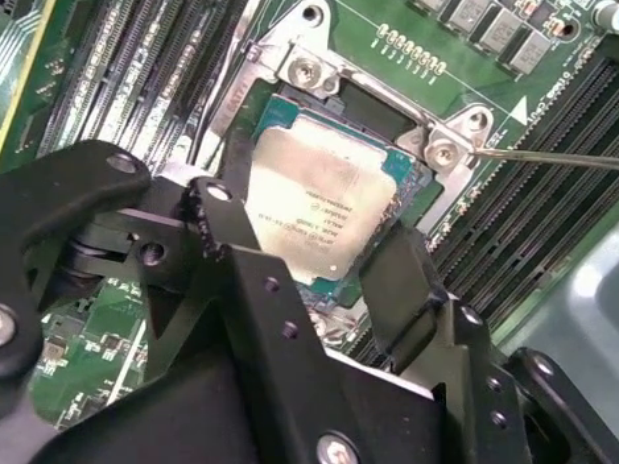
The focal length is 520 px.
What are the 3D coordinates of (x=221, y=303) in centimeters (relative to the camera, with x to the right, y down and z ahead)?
(-1.5, 1.2, 8.5)

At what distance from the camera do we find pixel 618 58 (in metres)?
0.140

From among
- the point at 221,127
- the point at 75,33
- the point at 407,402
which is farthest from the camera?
the point at 221,127

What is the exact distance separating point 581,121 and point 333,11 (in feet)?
0.263

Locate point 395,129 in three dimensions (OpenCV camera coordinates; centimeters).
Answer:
(2.5, -3.0, 15.2)

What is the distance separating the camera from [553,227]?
173 mm

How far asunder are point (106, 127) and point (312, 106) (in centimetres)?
5.8

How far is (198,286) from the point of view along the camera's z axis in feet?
0.313

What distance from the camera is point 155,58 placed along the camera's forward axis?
13.7cm

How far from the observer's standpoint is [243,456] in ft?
0.207

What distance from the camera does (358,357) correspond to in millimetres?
192

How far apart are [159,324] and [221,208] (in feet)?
0.087

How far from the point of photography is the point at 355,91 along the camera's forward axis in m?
0.146

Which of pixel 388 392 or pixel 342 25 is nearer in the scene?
pixel 388 392

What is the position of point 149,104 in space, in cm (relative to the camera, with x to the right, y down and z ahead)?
(-4.4, -3.5, 14.3)

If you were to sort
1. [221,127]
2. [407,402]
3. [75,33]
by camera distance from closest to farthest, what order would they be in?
[407,402] < [75,33] < [221,127]

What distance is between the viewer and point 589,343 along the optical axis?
169 mm

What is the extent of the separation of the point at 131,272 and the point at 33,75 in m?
0.050

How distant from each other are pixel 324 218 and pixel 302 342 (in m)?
0.077

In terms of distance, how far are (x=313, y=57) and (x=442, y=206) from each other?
6.2 centimetres

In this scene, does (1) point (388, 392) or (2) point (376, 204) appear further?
(2) point (376, 204)

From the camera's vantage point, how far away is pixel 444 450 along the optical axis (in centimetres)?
8.1

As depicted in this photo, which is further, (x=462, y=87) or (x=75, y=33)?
(x=462, y=87)
